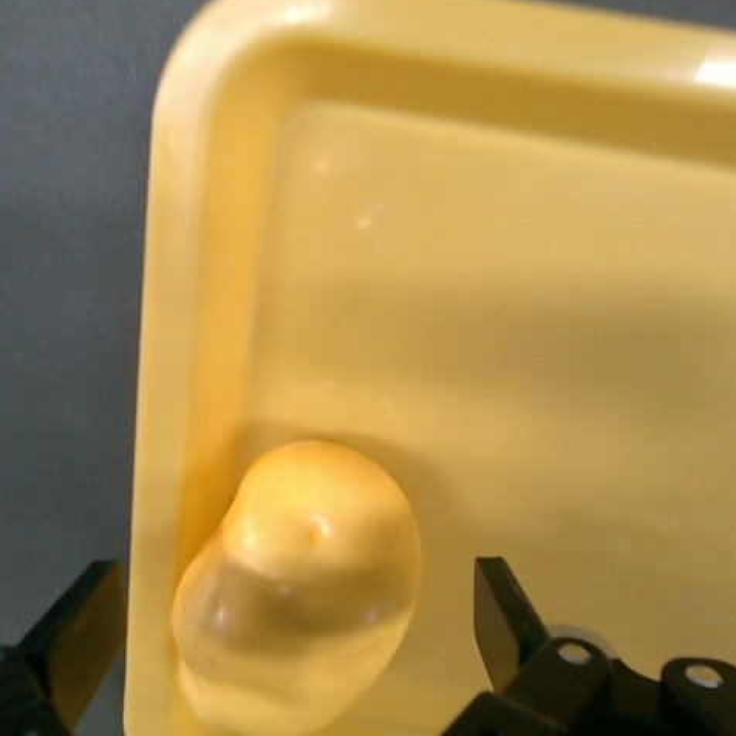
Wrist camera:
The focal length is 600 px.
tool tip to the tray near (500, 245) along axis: 14 mm
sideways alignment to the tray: right 56 mm
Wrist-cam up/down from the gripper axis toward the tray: up
